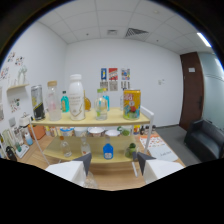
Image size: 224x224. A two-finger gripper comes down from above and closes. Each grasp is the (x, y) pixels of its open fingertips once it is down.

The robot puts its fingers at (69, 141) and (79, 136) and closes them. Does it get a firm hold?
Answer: No

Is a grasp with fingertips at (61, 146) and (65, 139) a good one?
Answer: Yes

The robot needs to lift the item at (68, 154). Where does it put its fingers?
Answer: [[58, 145], [69, 140]]

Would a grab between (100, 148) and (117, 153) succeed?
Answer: No

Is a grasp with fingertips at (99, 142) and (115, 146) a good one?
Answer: Yes

